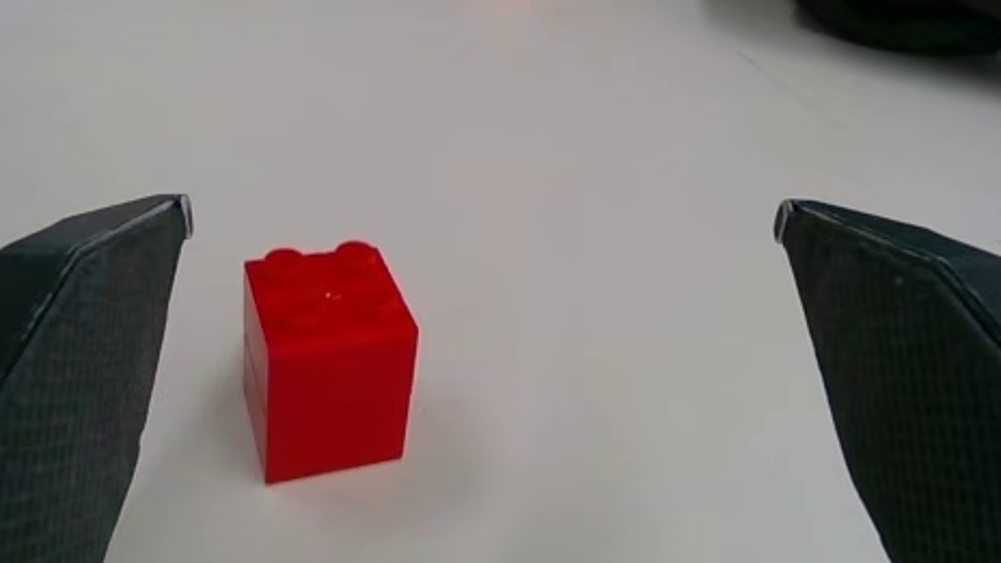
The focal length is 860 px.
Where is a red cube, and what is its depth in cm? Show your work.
Pixel: (326, 356)
Endpoints: (328, 251), (335, 471)
Size in pixels = √((335 - 328)² + (471 - 251)²) = 220 px
Actual size ≈ 5.0 cm
Depth = focal length × actual size / size in pixels = 860 × 5.0 / 220 = 19.5 cm
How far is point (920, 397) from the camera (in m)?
0.074
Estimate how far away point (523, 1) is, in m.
0.518
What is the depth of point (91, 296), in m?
0.074
